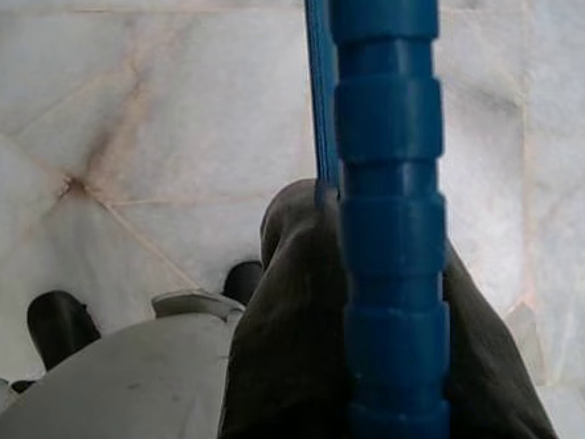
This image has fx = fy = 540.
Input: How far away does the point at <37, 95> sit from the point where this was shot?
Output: 60.4 cm
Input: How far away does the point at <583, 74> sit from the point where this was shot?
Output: 60.6 cm
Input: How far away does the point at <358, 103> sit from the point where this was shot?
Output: 6.1 cm
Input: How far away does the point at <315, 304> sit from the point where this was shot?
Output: 6.6 cm
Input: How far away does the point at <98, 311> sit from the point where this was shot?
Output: 60.7 cm
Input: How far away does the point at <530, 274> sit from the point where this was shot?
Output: 61.8 cm
